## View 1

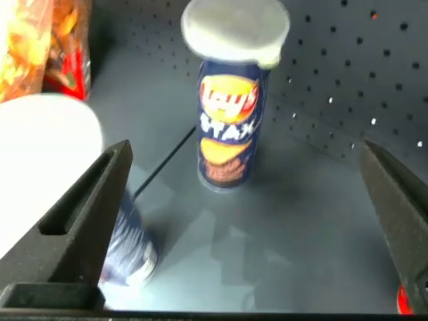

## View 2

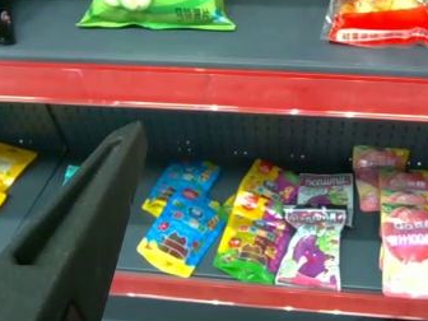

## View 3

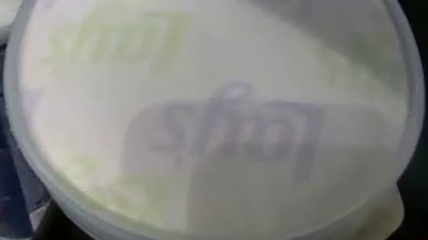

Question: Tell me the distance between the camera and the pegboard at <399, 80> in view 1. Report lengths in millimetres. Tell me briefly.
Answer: I'd estimate 274 mm.

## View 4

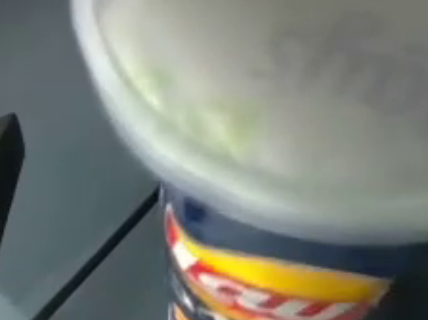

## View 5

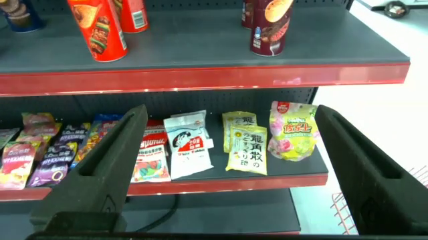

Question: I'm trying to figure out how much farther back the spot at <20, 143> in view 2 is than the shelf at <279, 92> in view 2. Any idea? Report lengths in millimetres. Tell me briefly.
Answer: Just about 578 mm.

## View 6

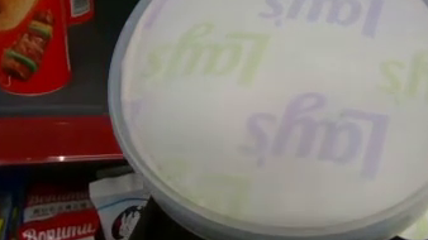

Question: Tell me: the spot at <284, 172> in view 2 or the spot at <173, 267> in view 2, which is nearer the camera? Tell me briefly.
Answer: That would be the spot at <173, 267> in view 2.

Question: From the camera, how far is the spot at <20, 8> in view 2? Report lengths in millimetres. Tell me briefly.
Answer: Roughly 535 mm from the viewpoint.

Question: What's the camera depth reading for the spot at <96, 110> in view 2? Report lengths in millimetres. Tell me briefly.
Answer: It's 868 mm away.

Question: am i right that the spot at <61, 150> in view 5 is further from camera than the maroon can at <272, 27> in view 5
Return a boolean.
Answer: True

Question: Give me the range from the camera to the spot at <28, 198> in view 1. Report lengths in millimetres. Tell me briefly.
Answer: Looks like 129 mm.

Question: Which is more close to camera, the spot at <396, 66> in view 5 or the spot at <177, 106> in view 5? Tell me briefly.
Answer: I'd say the spot at <396, 66> in view 5.

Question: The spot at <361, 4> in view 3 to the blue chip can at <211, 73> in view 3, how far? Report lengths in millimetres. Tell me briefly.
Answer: 29 mm

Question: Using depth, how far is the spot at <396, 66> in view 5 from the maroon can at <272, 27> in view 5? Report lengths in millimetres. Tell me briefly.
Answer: Straight line: 269 mm.

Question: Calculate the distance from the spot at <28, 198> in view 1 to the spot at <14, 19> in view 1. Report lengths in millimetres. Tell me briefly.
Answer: Around 300 mm, point to point.

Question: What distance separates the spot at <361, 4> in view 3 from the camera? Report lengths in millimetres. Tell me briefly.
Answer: Its depth is about 86 mm.

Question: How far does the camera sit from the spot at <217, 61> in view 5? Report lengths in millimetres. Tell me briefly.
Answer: Close to 413 mm.

